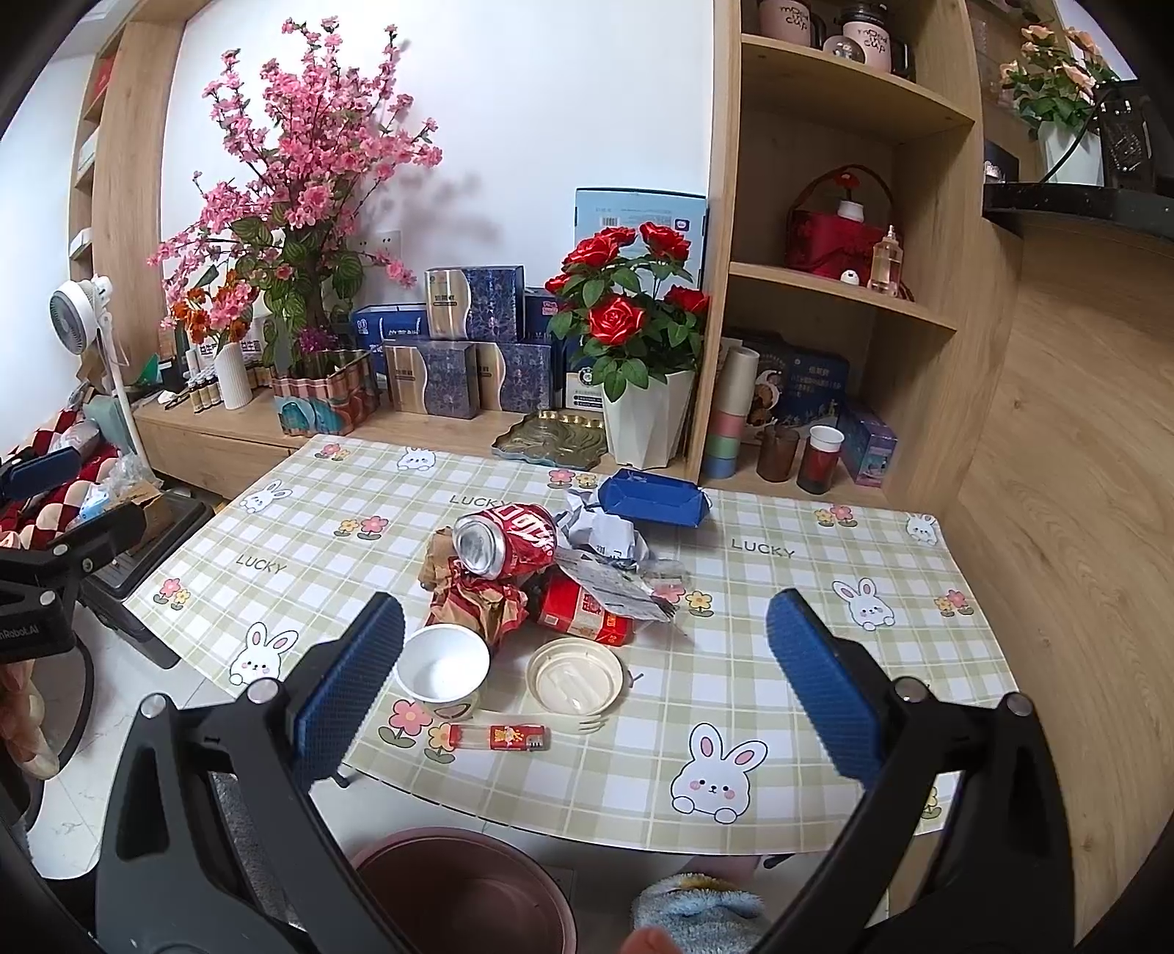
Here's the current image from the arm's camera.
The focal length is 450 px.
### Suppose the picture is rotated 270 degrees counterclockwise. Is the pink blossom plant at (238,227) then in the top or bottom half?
top

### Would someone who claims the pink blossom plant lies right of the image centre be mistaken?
yes

